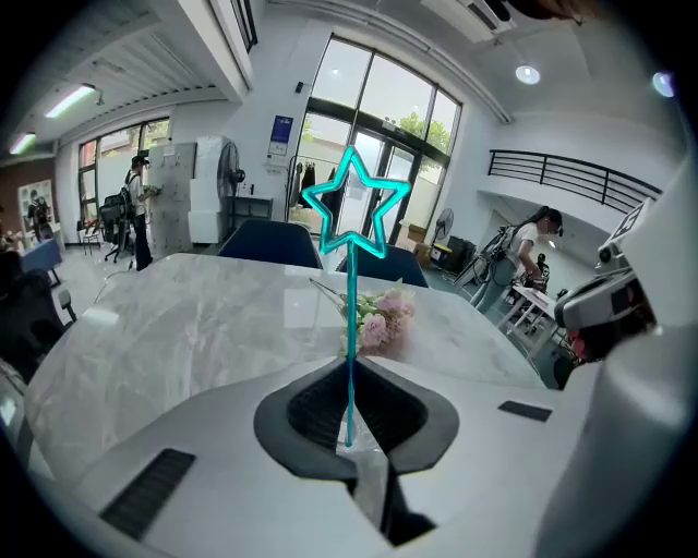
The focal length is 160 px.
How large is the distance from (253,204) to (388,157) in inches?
128.34

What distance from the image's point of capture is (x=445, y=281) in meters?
3.56

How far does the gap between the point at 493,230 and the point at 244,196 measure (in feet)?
27.18

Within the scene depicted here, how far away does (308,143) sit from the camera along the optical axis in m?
2.83

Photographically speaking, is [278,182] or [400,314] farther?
[278,182]

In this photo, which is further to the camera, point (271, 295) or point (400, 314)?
point (271, 295)

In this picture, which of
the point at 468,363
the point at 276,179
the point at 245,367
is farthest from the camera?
the point at 276,179

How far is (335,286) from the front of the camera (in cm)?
50.1

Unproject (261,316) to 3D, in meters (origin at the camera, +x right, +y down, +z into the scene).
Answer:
(-0.202, 0.091, 0.336)

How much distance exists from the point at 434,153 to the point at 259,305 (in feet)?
17.77

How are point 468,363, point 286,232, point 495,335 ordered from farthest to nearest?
1. point 286,232
2. point 495,335
3. point 468,363

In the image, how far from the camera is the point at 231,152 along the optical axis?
58.74 inches

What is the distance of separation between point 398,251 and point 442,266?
4040 mm

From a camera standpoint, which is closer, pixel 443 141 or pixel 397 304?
pixel 397 304

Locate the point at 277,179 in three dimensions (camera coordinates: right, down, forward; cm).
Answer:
(-143.1, -188.0, 276.2)

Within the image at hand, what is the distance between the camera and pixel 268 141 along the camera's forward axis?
2.36 meters

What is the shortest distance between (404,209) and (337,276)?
444.0 cm

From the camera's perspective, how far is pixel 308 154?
2937 mm

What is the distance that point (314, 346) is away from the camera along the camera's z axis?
304 mm

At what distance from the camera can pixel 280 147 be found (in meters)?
2.49

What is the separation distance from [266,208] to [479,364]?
352.4cm

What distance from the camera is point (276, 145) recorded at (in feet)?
8.01

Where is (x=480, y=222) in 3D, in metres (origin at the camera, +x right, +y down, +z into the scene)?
(4.747, -1.968, 5.008)
